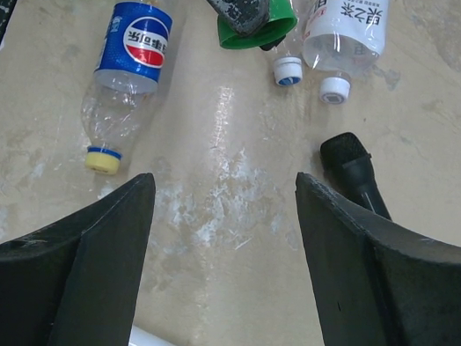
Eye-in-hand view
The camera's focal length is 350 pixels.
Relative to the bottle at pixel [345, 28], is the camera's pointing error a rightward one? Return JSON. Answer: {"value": "no"}
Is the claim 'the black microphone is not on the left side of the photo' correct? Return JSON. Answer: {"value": "yes"}
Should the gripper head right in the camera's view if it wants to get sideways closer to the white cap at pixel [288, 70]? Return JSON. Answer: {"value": "yes"}
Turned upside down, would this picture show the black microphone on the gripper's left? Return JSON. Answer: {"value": "yes"}
